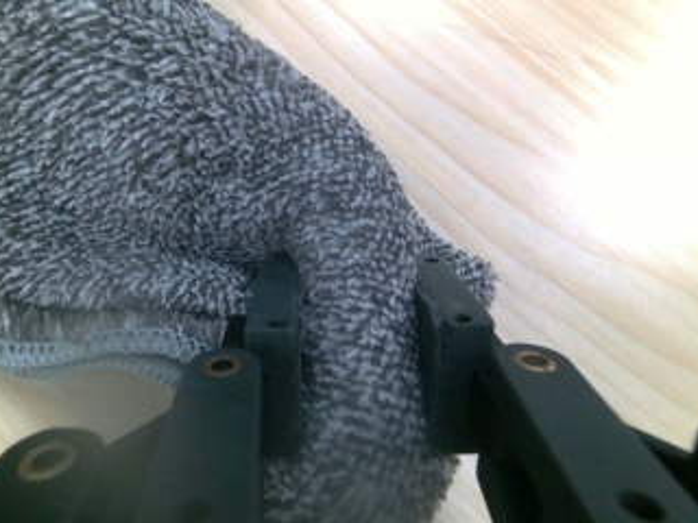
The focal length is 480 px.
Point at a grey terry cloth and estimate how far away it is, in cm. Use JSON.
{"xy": [101, 151], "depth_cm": 7.6}
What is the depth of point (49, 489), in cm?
5.1
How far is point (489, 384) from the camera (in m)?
0.069
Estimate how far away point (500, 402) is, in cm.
6.4
